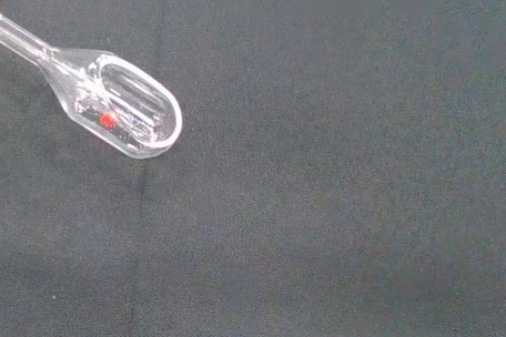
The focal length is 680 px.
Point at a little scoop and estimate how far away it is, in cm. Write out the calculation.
Location: (112, 101)
Endpoints: (61, 107), (100, 49)
Span in pixels = √((100 - 61)² + (107 - 49)²) = 70 px
Physical span ≈ 3.2 cm
Distance from the camera = focal length × physical span / span in pixels = 680 × 3.2 / 70 = 31.1 cm
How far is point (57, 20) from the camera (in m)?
0.349
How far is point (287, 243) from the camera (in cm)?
31.0
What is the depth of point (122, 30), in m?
0.357
